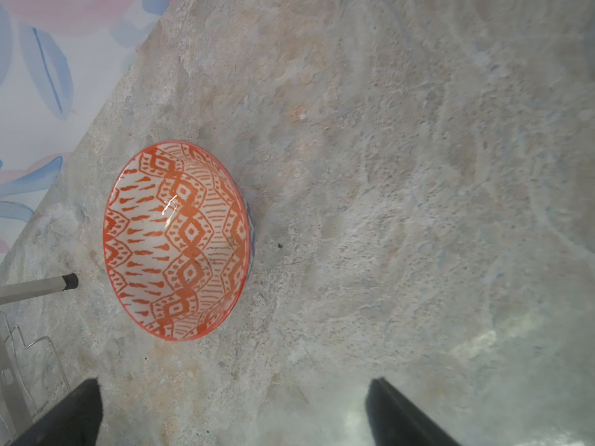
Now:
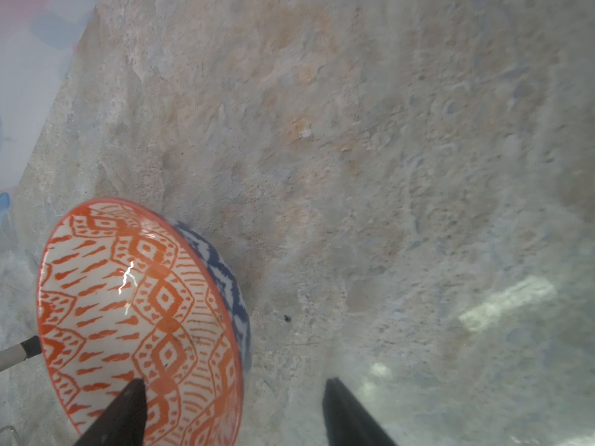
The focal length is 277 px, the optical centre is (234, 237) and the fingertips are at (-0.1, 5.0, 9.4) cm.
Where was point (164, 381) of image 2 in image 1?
[186, 290]
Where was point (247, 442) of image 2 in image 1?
[242, 343]
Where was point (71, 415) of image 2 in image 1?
[121, 299]
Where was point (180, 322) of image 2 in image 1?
[201, 250]
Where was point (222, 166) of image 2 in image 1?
[243, 138]
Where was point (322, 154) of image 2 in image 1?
[312, 131]
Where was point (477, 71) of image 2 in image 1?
[407, 83]
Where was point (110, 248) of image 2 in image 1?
[158, 187]
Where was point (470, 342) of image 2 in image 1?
[397, 255]
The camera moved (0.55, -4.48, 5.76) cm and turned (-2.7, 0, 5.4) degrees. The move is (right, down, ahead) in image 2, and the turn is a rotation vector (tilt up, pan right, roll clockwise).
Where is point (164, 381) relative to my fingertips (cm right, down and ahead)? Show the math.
Same point in image 1: (186, 290)
Lens distortion: small
Without the rotation = (186, 290) rotated by (2.7, 0, -5.4) degrees = (191, 281)
Disparity in y = 281 - 381 = -100 px
Pixels from centre = 281 - 237 = 44 px
Depth = (focal length × move down - pixels from centre × move ahead) / disparity = (277 × (-4.48) - 44 × 5.76) / (-100) = (-1240.96 - 253.44) / (-100) = -1494.4 / (-100) = 14.9 cm
Right of the camera ≈ -3.8 cm
Down from the camera ≈ 7.2 cm
From the fingertips = (right, down, depth) - fingertips = (-3.8, 7.2, 14.9) - (-0.1, 5.0, 9.4) = (-3.7, 2.2, 5.5) cm
Is that point where the fingertips would close? no
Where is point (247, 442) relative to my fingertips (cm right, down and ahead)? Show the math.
Same point in image 1: (242, 343)
Lens distortion: small
Without the rotation = (242, 343) rotated by (2.7, 0, -5.4) degrees = (251, 327)
Disparity in y = 327 - 442 = -115 px
Pixels from centre = 327 - 237 = 90 px
Depth = (focal length × move down - pixels from centre × move ahead) / disparity = (277 × (-4.48) - 90 × 5.76) / (-115) = (-1240.96 - 518.4) / (-115) = -1759.36 / (-115) = 15.3 cm
Right of the camera ≈ 0.7 cm
Down from the camera ≈ 10.6 cm
From the fingertips = (right, down, depth) - fingertips = (0.7, 10.6, 15.3) - (-0.1, 5.0, 9.4) = (0.8, 5.6, 5.9) cm
Is that point where the fingertips would close? no
